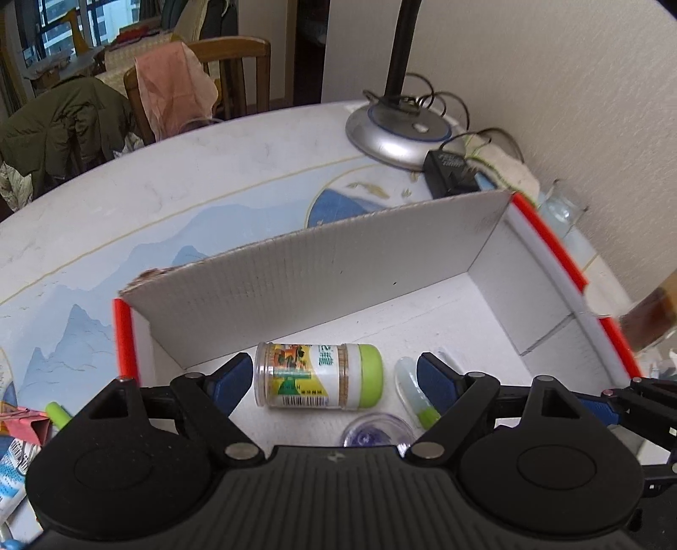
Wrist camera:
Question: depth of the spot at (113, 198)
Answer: 33 centimeters

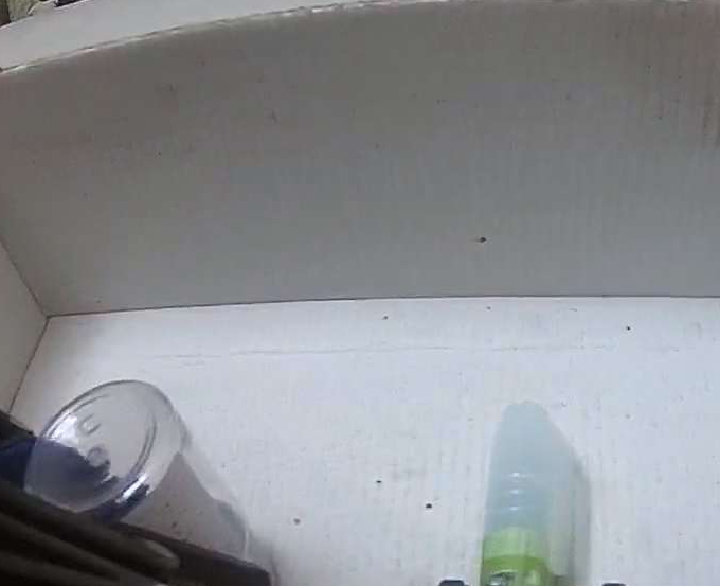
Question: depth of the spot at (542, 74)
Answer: 21 centimeters

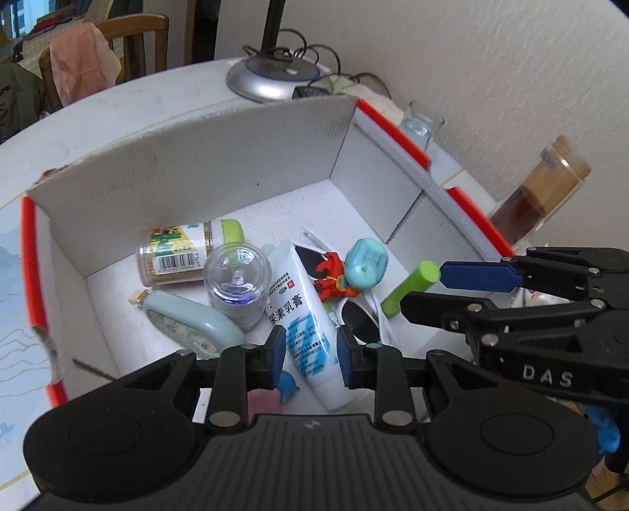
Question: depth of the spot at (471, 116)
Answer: 44 centimeters

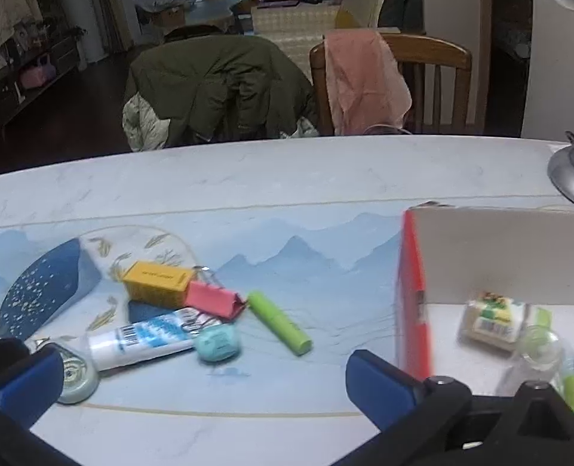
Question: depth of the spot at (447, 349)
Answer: 38 centimeters

